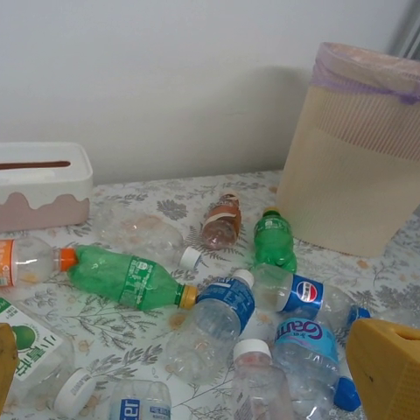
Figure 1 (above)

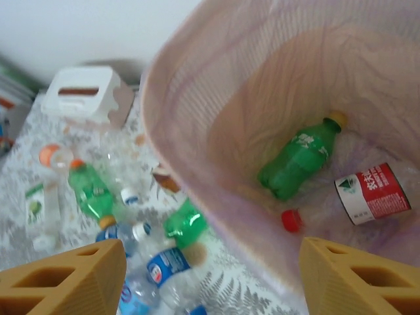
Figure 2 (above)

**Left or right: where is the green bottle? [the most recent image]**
Right

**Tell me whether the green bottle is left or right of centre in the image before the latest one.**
Left

